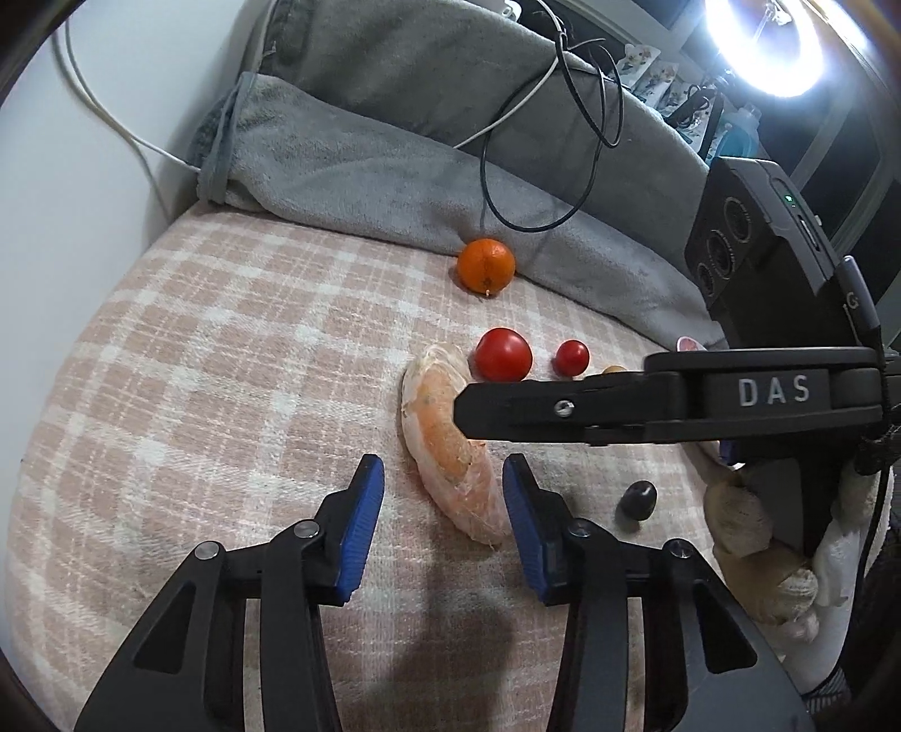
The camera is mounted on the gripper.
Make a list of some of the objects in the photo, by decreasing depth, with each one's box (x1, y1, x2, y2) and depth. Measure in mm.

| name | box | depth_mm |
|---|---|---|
| gray fabric cover | [193, 72, 721, 348] | 178 |
| black olive | [619, 480, 657, 521] | 170 |
| peeled pomelo segment | [400, 344, 511, 546] | 132 |

